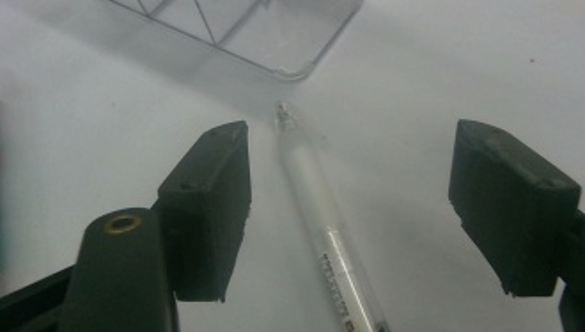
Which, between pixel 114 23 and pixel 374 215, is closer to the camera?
pixel 374 215

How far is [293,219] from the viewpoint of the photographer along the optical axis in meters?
0.132

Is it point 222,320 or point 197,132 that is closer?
point 222,320

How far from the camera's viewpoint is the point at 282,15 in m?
0.136

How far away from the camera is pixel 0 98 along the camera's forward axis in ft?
0.571

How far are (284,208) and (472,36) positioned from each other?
10.9 cm

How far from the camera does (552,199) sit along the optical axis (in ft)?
0.223

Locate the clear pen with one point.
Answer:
(330, 240)

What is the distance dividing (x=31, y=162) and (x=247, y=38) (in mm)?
97

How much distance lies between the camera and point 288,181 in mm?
139

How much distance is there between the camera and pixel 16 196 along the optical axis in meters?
0.150

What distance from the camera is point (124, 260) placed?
2.49 inches

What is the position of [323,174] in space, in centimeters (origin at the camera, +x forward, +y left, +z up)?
(13.8, -1.1, -0.3)

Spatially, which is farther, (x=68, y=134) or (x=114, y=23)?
(x=114, y=23)

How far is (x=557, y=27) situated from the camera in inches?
6.07

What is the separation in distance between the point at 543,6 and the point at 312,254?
0.149 meters

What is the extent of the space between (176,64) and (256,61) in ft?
0.118

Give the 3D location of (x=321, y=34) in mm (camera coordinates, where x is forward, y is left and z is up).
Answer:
(162, -13, 56)
